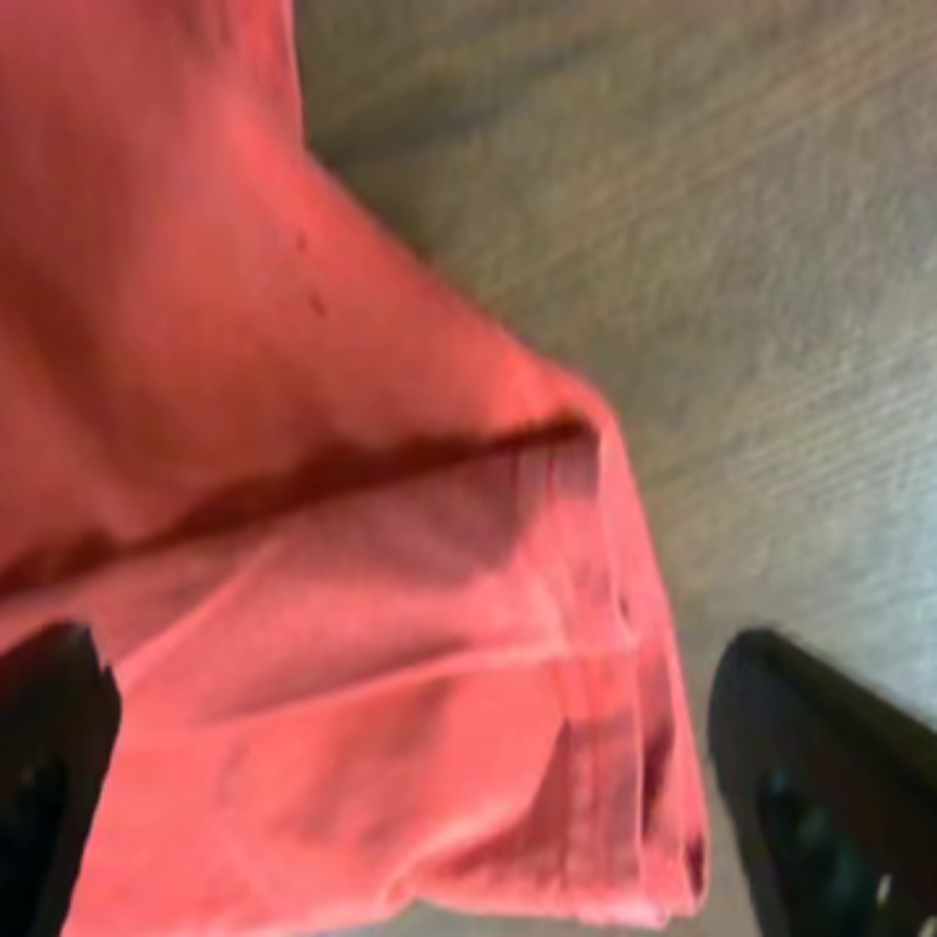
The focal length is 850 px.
Guess how far the cloth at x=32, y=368 is from the lens. I need it in metres. Leave out the unit.
=> 0.190
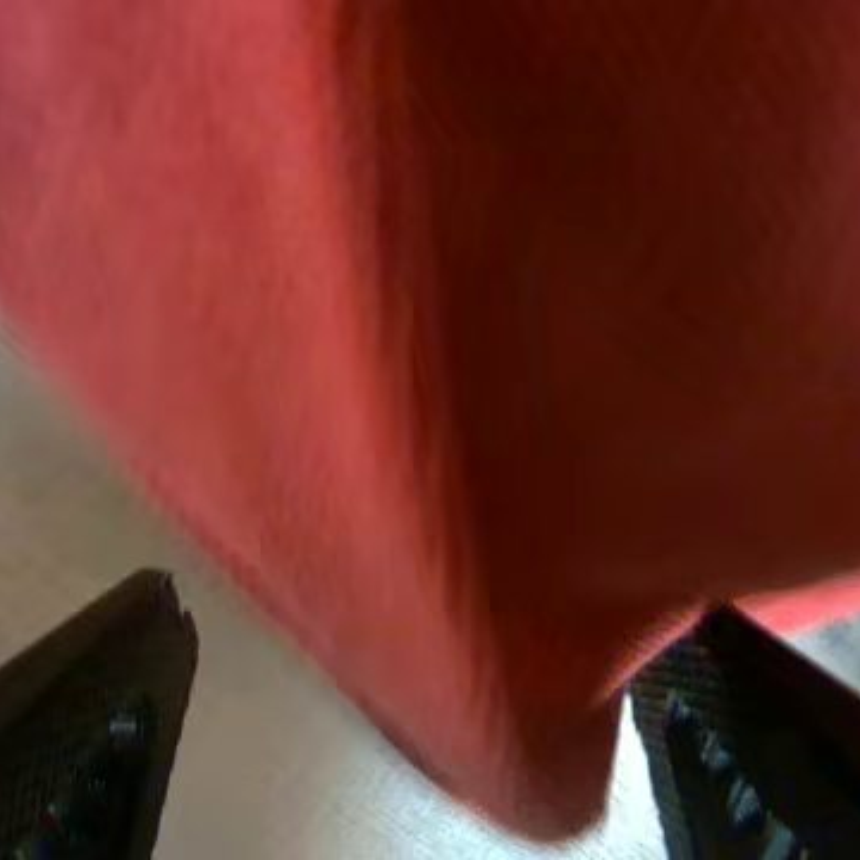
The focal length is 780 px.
Guess how far the cloth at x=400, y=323 is from the lens. I need it in metres. Leave out the unit.
=> 0.091
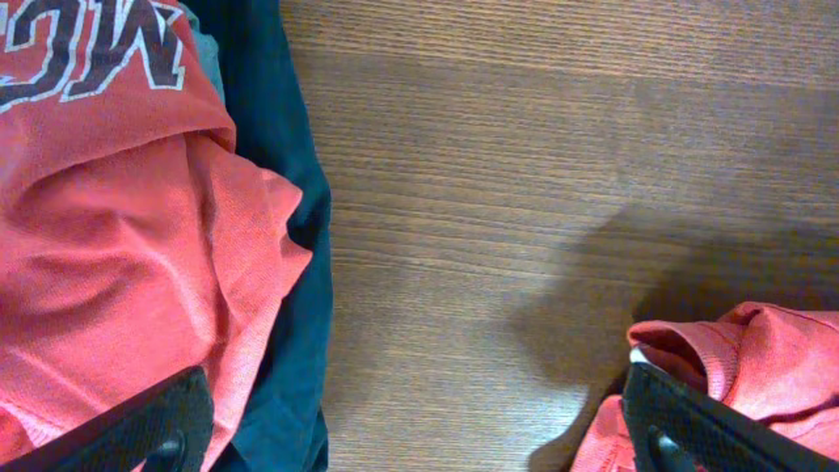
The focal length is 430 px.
Guess how far the black garment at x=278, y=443 is from the lens. I need it in metres. Leave out the unit.
=> 0.160
